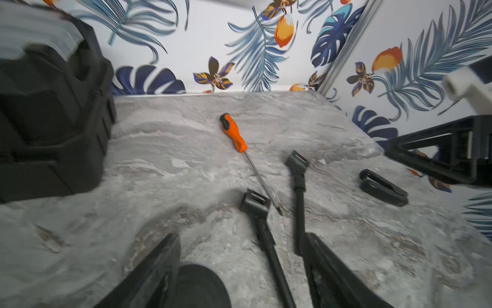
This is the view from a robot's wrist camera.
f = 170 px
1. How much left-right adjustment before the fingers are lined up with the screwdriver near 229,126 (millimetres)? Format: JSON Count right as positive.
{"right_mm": -30}
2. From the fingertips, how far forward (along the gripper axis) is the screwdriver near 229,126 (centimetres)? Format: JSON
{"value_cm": 31.8}
